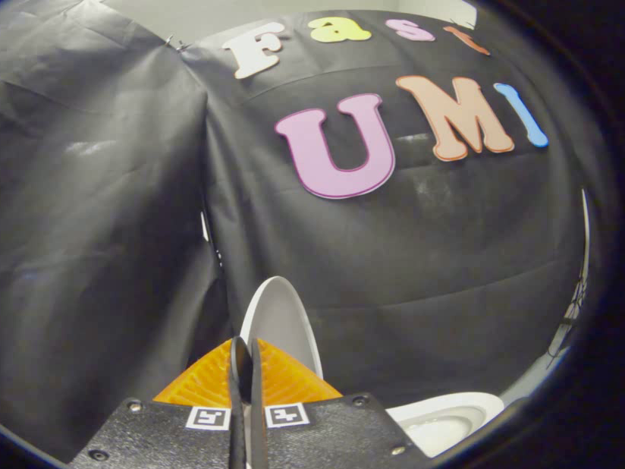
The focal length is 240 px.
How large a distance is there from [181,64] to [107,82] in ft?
2.028

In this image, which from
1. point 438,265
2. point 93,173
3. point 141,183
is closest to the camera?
point 93,173

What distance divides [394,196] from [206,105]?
0.716 metres

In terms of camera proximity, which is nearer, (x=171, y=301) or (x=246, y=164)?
(x=171, y=301)

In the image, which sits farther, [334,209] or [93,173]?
[334,209]

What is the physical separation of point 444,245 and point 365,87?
1.939 ft

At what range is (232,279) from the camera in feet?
1.935

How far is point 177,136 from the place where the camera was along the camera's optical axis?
0.506 m

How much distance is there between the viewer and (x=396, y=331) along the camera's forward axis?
579 mm

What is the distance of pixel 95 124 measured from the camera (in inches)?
11.49

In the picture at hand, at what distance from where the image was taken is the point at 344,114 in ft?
2.155

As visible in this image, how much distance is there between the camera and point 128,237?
29.8cm

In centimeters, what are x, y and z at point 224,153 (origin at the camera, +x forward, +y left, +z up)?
(66.2, 25.5, 28.1)

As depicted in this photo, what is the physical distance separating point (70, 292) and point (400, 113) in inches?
34.70

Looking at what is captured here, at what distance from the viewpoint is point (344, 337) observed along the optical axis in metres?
0.602

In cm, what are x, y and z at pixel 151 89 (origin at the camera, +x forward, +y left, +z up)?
(49.9, 45.8, 52.8)

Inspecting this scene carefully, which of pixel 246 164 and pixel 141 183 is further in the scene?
pixel 246 164

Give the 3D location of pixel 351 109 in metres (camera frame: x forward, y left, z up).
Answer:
(0.651, -0.144, 0.427)

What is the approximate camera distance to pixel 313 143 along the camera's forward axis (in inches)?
26.29

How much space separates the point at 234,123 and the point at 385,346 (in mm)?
904

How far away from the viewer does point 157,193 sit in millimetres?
393

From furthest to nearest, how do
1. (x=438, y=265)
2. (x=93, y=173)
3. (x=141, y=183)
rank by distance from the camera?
(x=438, y=265) → (x=141, y=183) → (x=93, y=173)

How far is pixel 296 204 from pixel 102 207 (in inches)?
18.63
